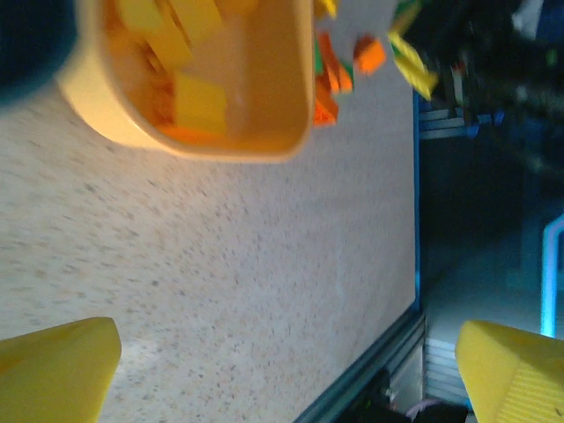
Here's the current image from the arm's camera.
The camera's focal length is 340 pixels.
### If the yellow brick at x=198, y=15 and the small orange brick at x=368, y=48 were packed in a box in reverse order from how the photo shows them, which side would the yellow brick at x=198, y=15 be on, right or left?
Right.

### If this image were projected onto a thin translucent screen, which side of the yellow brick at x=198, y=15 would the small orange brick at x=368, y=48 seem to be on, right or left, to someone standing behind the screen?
Left.

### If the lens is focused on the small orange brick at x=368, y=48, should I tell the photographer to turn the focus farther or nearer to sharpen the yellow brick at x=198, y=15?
Nearer.

